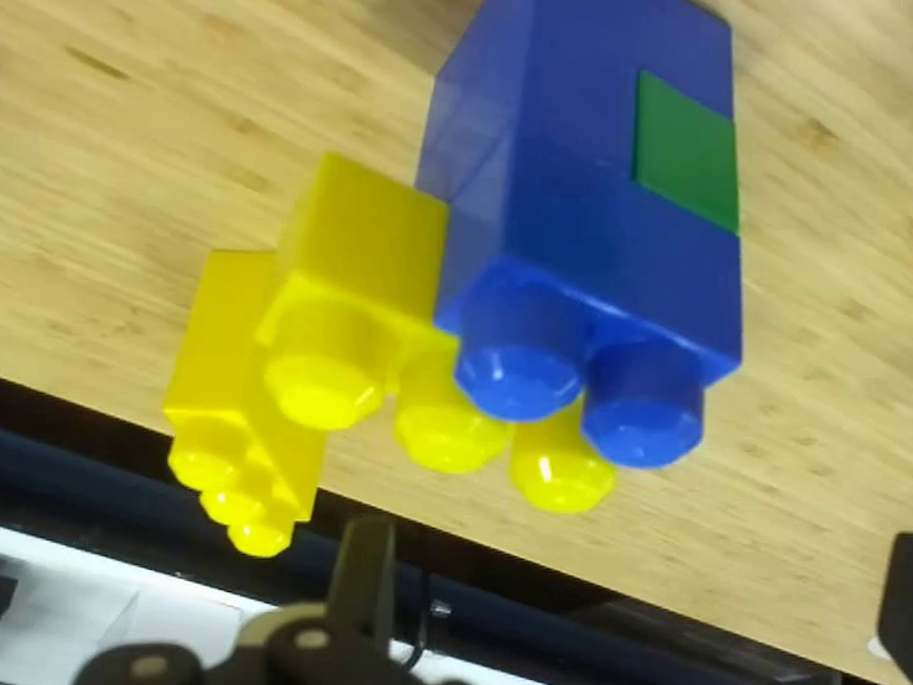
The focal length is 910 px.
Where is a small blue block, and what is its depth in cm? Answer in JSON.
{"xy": [588, 291], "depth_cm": 17.9}
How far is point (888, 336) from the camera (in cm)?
36.4
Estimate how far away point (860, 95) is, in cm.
26.9
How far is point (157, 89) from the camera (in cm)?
29.4
